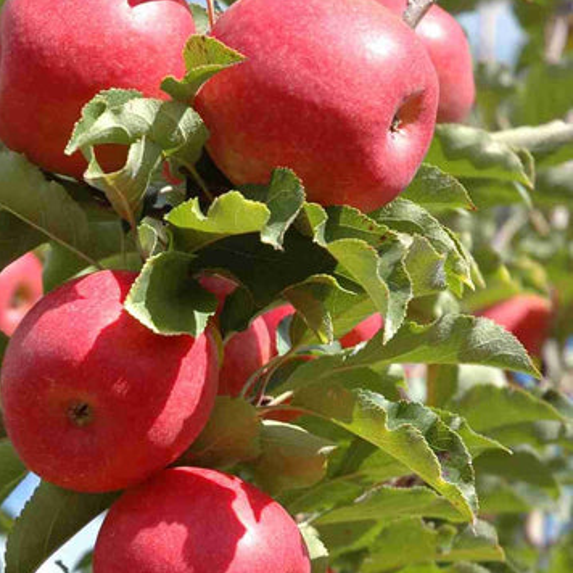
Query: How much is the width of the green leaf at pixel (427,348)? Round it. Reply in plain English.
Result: The estimated width of the green leaf at pixel (427,348) is 4 cm.
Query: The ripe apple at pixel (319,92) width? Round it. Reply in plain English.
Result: The width of the ripe apple at pixel (319,92) is 7 cm.
